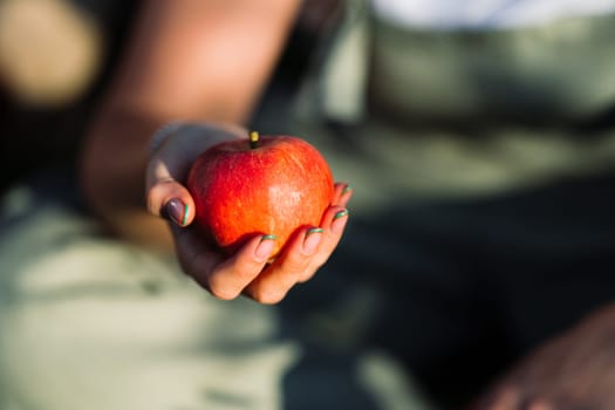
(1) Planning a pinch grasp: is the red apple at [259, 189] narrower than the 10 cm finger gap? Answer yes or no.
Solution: yes
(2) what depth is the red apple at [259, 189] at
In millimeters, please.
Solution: about 565 mm
